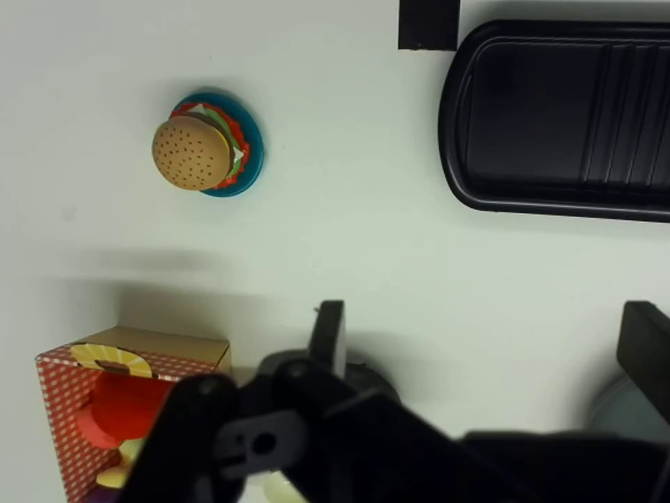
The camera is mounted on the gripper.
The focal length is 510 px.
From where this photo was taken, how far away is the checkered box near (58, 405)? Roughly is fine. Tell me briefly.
57cm from the camera.

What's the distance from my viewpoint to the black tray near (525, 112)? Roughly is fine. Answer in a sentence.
The depth is 43cm.

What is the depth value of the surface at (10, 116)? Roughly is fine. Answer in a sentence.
The surface at (10, 116) sits about 56cm away.

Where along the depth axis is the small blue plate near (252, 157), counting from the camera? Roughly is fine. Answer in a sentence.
Its depth is about 50cm.

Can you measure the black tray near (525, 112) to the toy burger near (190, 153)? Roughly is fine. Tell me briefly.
Close to 29cm.

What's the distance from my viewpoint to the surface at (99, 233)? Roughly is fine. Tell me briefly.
Roughly 59cm.

